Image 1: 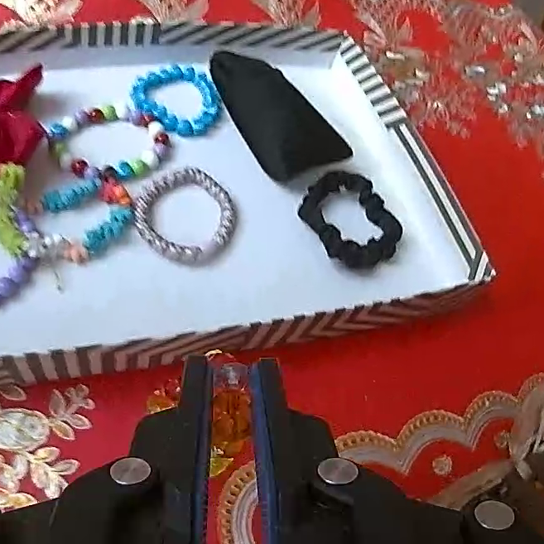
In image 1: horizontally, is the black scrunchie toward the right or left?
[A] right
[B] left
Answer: [A]
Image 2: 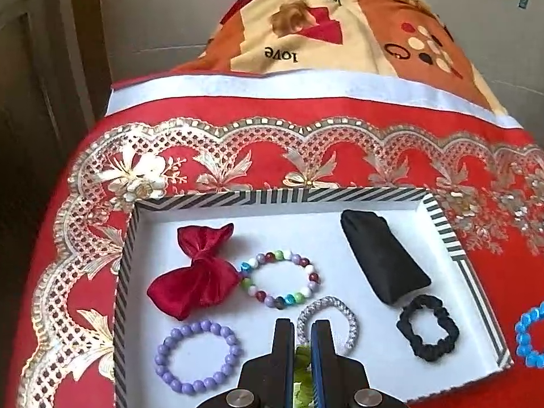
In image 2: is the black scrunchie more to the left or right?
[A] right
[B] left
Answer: [A]
